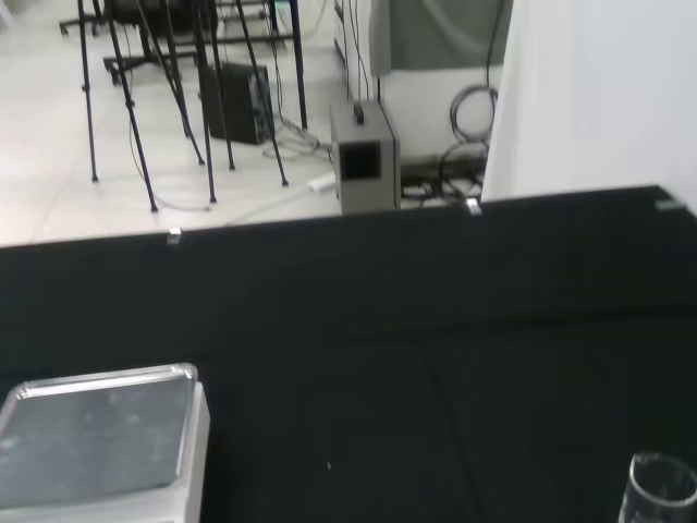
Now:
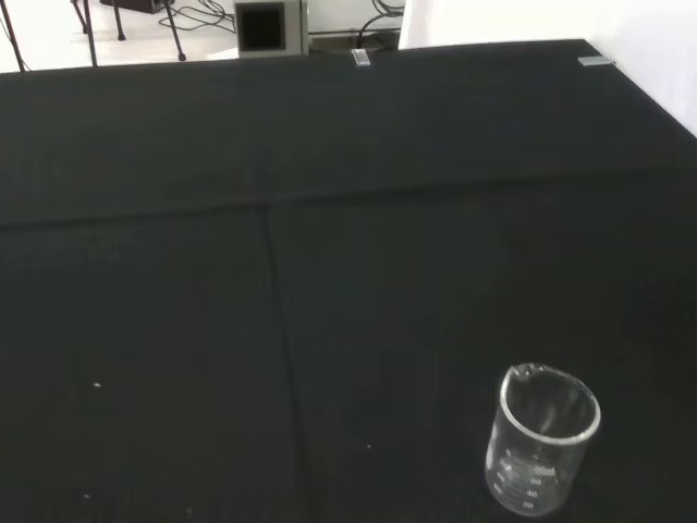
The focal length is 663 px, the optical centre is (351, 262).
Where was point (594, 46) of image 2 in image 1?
[667, 191]
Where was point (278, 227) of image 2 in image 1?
[434, 349]
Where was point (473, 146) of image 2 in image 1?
[576, 282]
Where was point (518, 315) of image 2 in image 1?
[629, 419]
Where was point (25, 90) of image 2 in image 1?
[226, 243]
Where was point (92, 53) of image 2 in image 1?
[210, 183]
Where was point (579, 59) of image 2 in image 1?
[656, 204]
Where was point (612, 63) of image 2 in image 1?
[684, 207]
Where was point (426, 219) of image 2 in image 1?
[547, 342]
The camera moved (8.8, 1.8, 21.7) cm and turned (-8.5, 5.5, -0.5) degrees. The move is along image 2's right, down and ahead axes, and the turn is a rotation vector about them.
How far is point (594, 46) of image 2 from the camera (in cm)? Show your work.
In image 1: (667, 191)
Lens distortion: small
With the camera's turn undone = (667, 191) rotated by (8.5, -5.5, 0.5) degrees = (600, 97)
Parallax in y = 97 − 46 = 51 px
Pixels from centre = 97 − 262 = -165 px
Depth = (focal length × move down − pixels from centre × move ahead) / parallax = (663 × 1.8 − (-165) × 21.7) / 51 = (1193.4 − (-3580.5)) / 51 = 4773.9 / 51 = 93.6 cm
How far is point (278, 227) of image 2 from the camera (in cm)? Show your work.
In image 1: (434, 349)
Lens distortion: small
With the camera's turn undone = (434, 349) rotated by (8.5, -5.5, 0.5) degrees = (369, 250)
Parallax in x = 369 − 278 = 91 px
Pixels from centre = 369 − 351 = 18 px
Depth = (focal length × move right − pixels from centre × move ahead) / parallax = (663 × 8.8 − 18 × 21.7) / 91 = (5834.4 − 390.6) / 91 = 5443.8 / 91 = 59.8 cm
